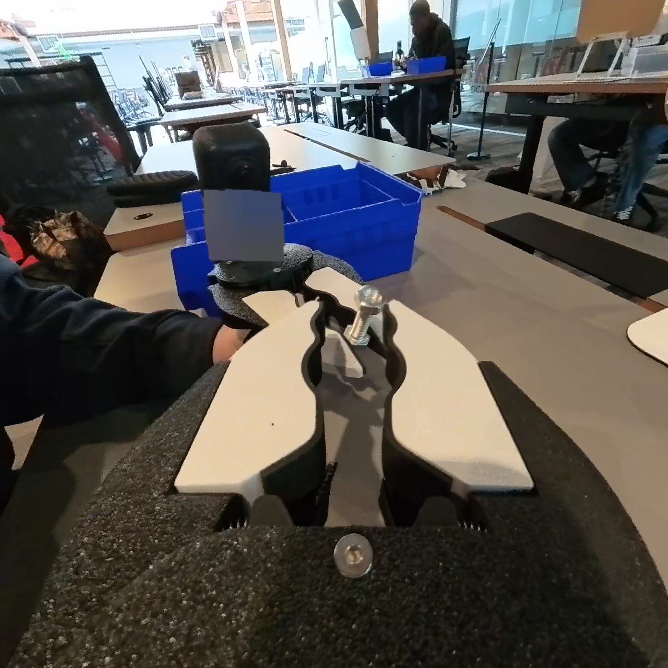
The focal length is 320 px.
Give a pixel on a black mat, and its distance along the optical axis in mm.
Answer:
[587,251], 418 mm

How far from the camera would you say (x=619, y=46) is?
1.305 m

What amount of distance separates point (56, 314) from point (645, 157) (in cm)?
227.6

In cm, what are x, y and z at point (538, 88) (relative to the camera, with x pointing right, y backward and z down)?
(101.5, -152.8, -120.8)

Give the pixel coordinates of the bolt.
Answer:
(363, 319)

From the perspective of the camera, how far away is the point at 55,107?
1147 mm

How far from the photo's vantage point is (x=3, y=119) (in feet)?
3.603

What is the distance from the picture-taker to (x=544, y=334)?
309mm

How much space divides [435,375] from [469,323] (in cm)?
27.7

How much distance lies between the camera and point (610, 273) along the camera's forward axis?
372 mm

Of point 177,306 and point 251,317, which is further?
point 177,306

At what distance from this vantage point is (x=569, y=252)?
1.382ft

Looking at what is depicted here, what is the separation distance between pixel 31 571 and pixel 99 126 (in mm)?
1486

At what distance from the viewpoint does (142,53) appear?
16.696 ft

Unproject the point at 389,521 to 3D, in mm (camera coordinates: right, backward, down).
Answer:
(36, -201, 117)

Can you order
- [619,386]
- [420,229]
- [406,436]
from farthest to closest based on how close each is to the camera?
[420,229] → [619,386] → [406,436]

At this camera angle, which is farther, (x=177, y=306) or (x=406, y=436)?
(x=177, y=306)

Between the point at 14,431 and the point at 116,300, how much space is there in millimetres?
203

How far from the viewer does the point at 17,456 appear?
30.0 cm
